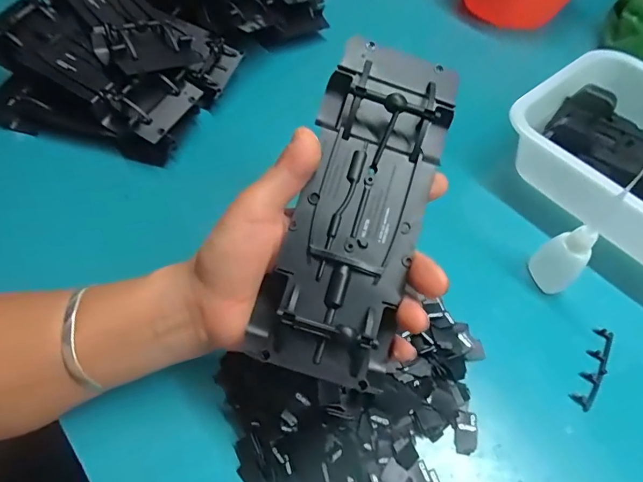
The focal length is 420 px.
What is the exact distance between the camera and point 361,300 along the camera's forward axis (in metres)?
0.222

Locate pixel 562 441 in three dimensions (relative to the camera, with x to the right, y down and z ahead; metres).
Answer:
(0.160, 0.133, 0.281)

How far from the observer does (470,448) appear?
0.274 m

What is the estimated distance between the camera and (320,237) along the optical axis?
225 millimetres

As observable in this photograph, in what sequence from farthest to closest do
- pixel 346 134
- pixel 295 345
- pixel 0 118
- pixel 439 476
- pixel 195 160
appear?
pixel 195 160, pixel 0 118, pixel 439 476, pixel 346 134, pixel 295 345

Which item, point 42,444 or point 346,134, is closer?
point 346,134

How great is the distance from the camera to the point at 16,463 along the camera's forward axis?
19.71 inches

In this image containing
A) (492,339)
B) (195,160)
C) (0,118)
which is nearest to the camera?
(492,339)

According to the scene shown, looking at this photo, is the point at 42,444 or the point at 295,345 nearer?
the point at 295,345

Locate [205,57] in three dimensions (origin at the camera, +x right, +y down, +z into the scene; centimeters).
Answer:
(-11.5, -18.2, 42.1)

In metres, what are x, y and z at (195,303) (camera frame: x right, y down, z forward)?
(-0.069, 0.034, 0.231)

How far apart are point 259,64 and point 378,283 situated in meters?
0.335

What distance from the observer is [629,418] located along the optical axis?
0.945ft

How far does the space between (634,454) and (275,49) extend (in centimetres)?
47.9

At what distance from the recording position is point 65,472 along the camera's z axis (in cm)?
50.4

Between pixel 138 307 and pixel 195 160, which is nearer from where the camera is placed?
pixel 138 307

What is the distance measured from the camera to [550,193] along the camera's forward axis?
14.98 inches

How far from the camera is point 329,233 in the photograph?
22.6 centimetres

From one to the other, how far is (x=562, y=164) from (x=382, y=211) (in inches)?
8.65

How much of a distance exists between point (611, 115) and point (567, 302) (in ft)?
0.652

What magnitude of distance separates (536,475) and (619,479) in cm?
5.3

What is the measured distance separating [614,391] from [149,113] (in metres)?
0.425

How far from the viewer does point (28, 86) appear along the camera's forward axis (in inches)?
14.87
